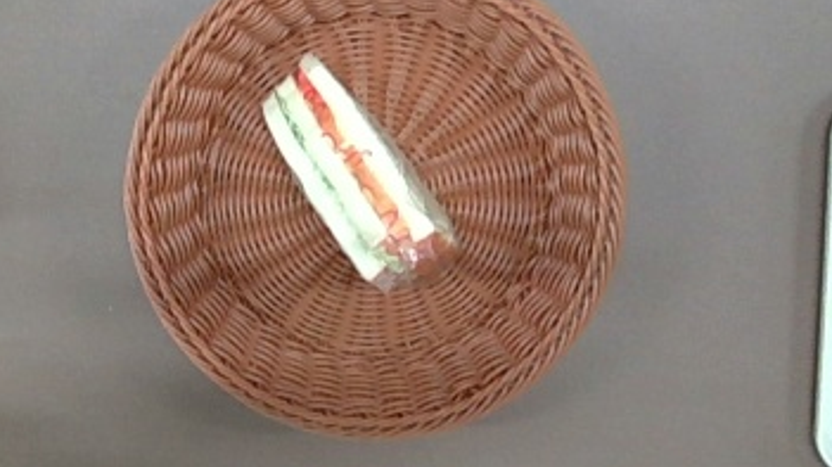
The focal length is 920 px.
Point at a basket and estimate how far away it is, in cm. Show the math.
Location: (226, 292)
Endpoints: (124, 190), (624, 190)
Size in the image = 624 - 124 = 500 px
Real size ≈ 29.3 cm
Depth = focal length · real size / size in the image = 920 · 29.3 / 500 = 53.9 cm
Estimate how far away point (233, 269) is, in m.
0.594
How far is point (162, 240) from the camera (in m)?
0.559
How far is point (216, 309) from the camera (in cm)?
58.3
